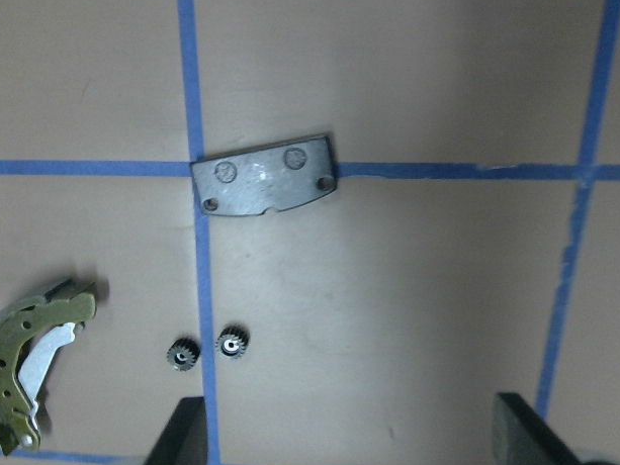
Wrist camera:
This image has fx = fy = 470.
Give me the depth of pixel (x=562, y=35). (in cm) Round it.
approximately 29 cm
How far from the camera would you say pixel (x=481, y=238) is in cm? Round it.
approximately 33 cm
How much distance separates the camera from pixel (x=458, y=21) in cm? Round it.
approximately 29 cm
